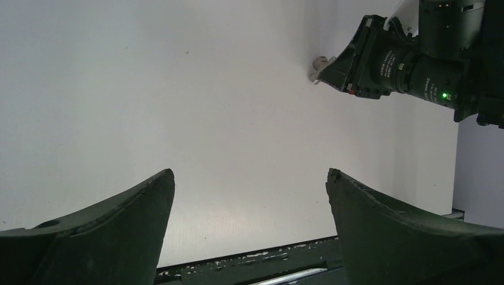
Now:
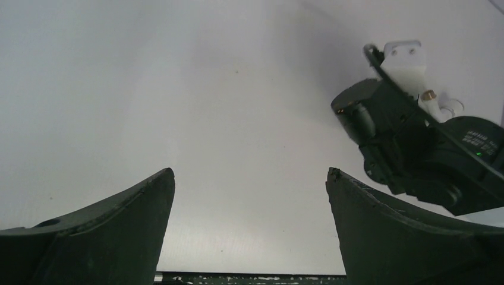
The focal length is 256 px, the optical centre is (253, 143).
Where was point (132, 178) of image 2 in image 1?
[93, 183]
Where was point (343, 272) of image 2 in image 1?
[330, 234]
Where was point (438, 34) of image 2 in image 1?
out of view
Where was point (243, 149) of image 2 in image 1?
[209, 133]
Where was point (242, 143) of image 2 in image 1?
[207, 127]
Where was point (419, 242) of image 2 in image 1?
on the gripper
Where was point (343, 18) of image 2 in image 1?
out of view
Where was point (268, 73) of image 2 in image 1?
[222, 48]
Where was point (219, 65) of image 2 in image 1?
[166, 47]
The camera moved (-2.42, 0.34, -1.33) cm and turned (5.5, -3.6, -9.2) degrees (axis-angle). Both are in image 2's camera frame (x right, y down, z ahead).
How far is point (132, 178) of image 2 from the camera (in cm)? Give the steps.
In image 1: (93, 183)
Lens distortion: small
Without the rotation = (93, 183) rotated by (-5.5, 3.6, 9.2) degrees = (106, 182)
Disparity in x = 106 - 132 = -26 px
Pixels from centre = 106 - 253 = -147 px
Depth = (focal length × move right - pixels from centre × move ahead) / disparity = (256 × (-2.42) - (-147) × (-1.33)) / (-26) = (-619.52 - 195.51) / (-26) = -815.03 / (-26) = 31.3 cm
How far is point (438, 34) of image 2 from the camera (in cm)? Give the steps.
In image 1: out of view, so can't triangulate
Depth by eye ≈ 56.6 cm
